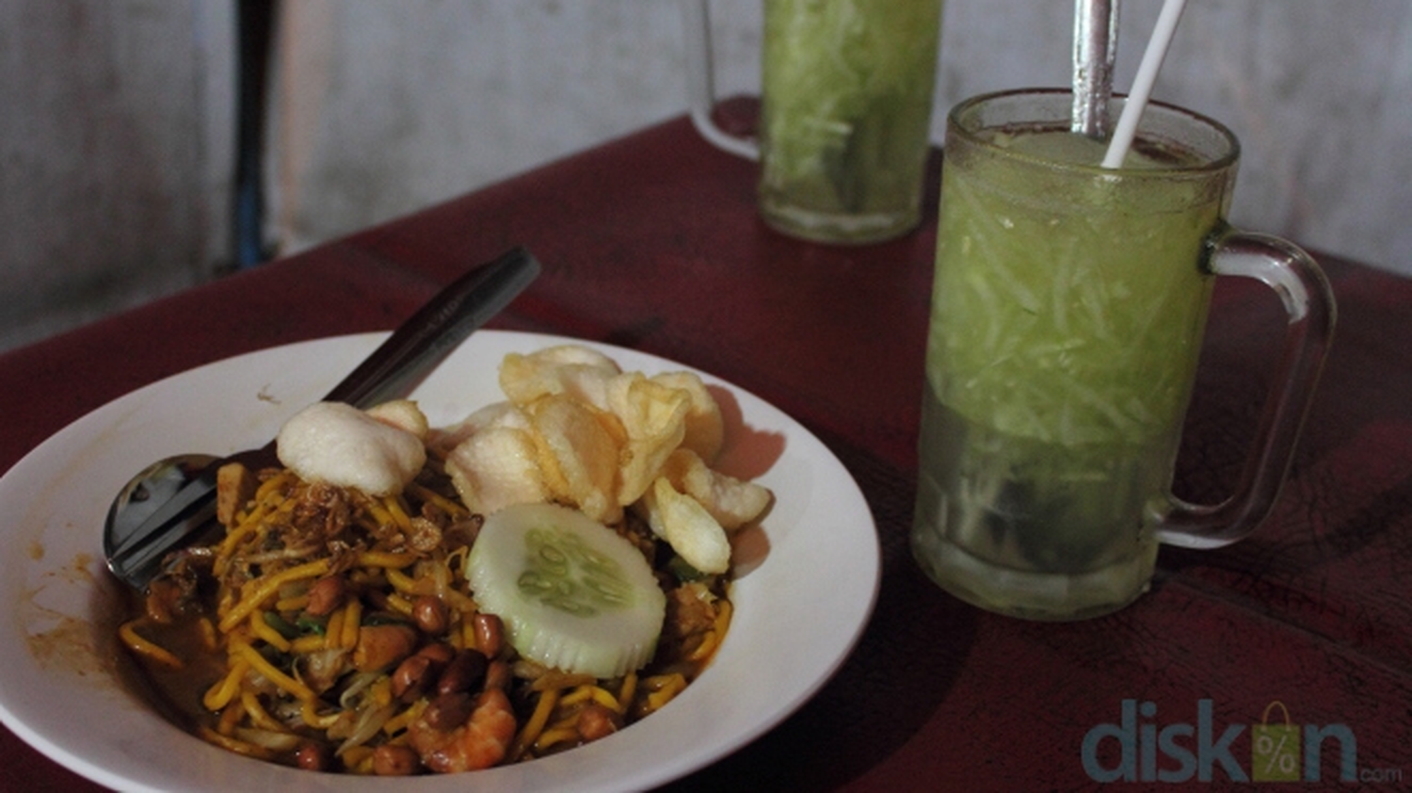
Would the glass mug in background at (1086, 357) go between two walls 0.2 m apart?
yes
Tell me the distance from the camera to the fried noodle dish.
~0.521 m
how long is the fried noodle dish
~0.155 m
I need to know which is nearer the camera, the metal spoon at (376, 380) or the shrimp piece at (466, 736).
the shrimp piece
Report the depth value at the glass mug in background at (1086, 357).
~0.501 m
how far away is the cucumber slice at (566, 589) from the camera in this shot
~0.502 m
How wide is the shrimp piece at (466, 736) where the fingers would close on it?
~0.017 m
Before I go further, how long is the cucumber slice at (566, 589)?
~0.050 m
